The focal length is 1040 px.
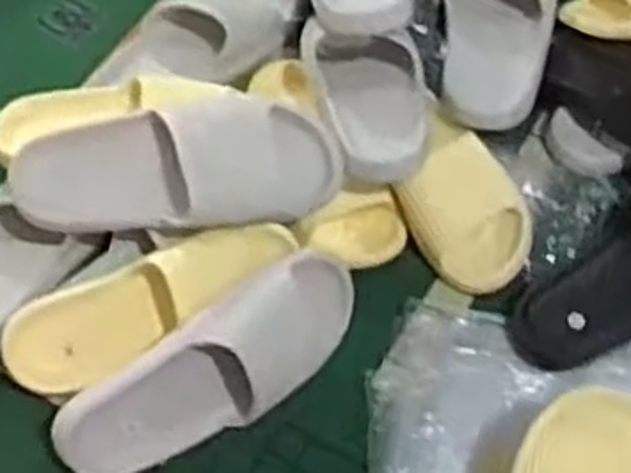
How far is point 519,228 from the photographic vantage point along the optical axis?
2.864ft

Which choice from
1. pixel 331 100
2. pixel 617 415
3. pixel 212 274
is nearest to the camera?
pixel 617 415

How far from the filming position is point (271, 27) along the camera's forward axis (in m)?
1.016

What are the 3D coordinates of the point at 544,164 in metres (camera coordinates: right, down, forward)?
(0.208, -0.065, 0.938)

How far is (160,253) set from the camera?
33.10 inches

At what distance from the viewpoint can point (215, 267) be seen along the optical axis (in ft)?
2.720

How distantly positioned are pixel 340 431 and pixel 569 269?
0.240 metres

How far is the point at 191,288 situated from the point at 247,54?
28.2 cm

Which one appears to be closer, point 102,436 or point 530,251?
point 102,436

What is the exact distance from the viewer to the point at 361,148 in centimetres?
88.2

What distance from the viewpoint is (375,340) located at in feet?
2.804

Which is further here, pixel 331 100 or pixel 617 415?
pixel 331 100

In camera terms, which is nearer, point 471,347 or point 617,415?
point 617,415

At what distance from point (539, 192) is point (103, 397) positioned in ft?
1.367

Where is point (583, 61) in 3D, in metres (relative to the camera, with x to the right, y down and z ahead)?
(0.251, -0.163, 0.971)

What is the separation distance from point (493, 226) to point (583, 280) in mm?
89

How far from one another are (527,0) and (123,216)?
1.386 feet

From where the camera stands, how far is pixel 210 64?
99.5 cm

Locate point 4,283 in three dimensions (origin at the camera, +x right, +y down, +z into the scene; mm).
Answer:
(-257, 41, 891)

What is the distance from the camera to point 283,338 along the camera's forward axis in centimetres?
82.1

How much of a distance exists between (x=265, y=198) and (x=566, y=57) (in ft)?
1.091

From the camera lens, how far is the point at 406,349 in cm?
87.2

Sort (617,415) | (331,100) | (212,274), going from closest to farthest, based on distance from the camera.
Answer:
1. (617,415)
2. (212,274)
3. (331,100)
